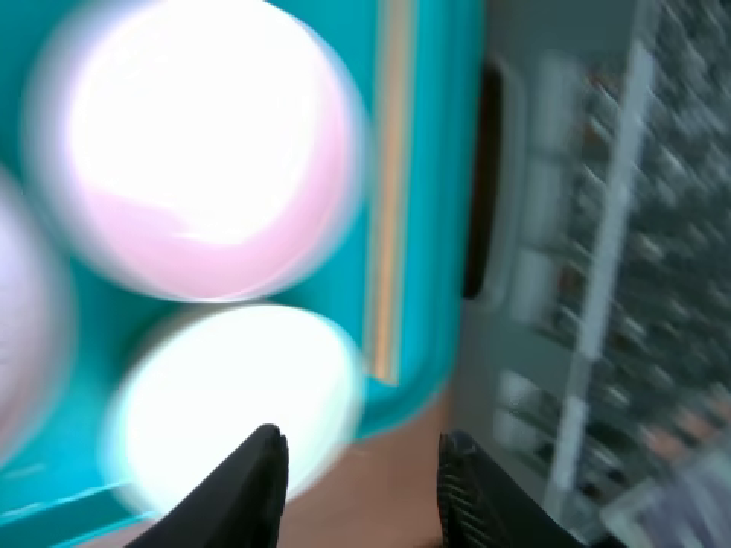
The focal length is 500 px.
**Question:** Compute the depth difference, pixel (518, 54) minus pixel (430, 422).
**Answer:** -0.110 m

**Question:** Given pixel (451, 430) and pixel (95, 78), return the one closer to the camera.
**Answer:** pixel (95, 78)

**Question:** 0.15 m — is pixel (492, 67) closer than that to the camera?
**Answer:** no

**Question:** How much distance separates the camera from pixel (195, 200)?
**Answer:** 0.233 m

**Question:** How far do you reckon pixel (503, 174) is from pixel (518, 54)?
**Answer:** 0.066 m

